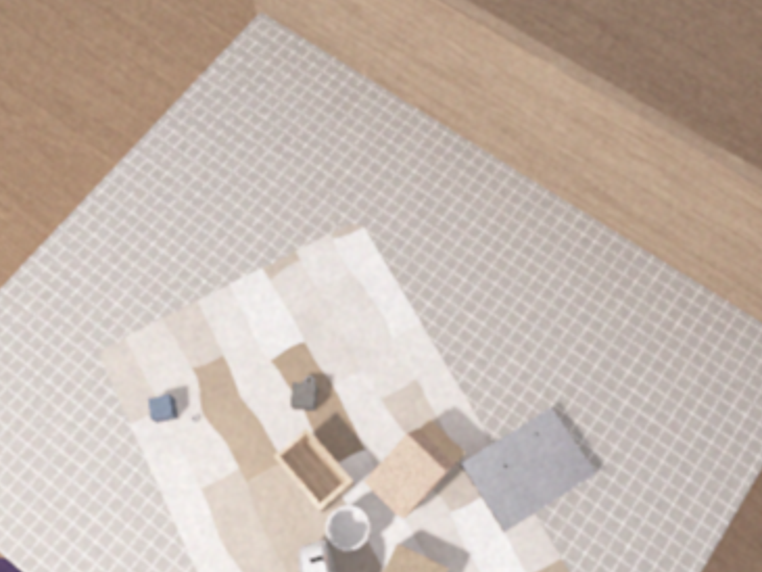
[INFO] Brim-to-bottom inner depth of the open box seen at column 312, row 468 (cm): 4.3 cm
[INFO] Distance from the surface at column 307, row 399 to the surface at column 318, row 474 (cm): 10.0 cm
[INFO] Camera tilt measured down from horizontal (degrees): 68 deg
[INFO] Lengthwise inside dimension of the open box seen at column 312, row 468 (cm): 8.1 cm
